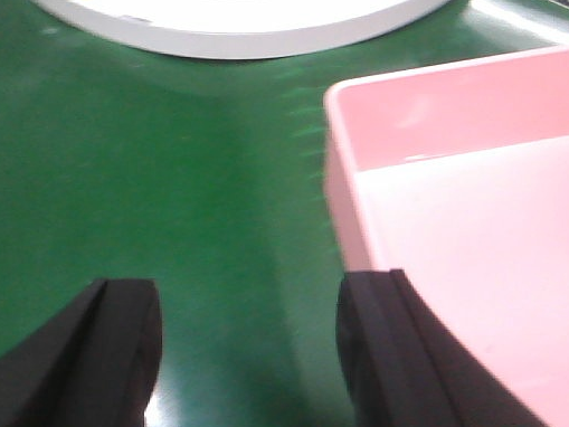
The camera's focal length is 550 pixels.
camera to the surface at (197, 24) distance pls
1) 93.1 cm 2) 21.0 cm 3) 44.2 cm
3)
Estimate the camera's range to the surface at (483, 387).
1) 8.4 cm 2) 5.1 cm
1)
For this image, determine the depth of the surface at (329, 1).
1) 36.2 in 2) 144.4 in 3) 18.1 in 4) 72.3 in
3)
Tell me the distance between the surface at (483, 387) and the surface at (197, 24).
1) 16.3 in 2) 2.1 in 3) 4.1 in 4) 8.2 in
1)
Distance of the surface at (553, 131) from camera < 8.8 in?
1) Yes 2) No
2)
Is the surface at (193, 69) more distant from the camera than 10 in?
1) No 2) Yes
2)
